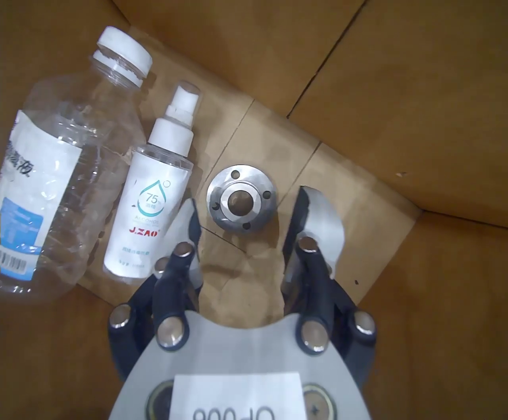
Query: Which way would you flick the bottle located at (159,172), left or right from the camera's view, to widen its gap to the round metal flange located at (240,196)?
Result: left
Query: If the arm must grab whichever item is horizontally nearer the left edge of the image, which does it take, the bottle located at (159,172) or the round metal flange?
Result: the bottle
